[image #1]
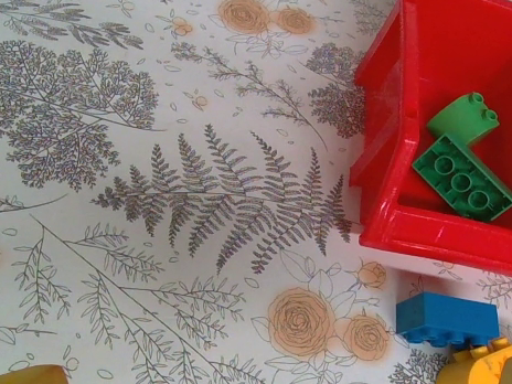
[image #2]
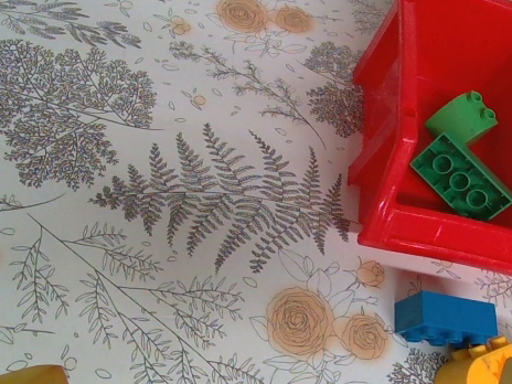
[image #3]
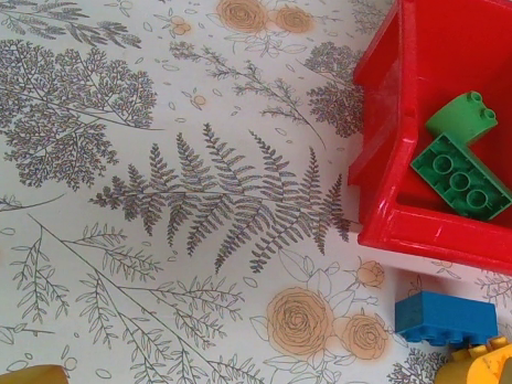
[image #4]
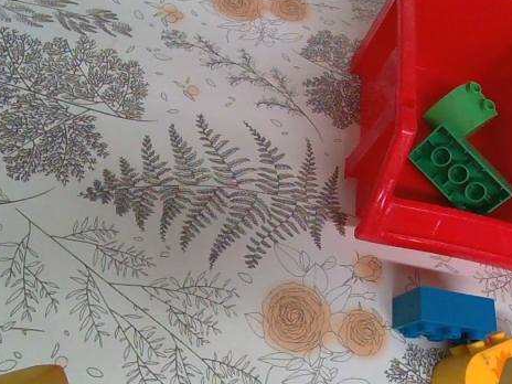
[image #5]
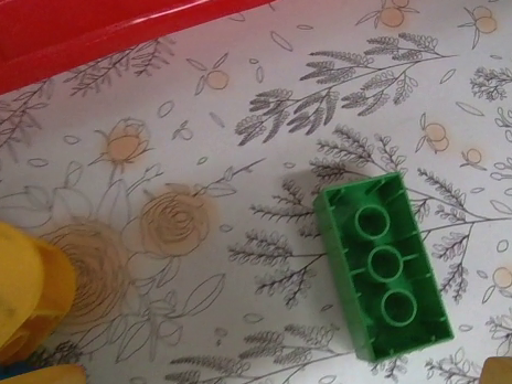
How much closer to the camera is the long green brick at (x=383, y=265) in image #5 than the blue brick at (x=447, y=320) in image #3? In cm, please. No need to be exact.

8

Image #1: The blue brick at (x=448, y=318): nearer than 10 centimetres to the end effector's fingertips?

nope

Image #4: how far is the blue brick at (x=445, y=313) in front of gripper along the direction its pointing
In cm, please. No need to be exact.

12

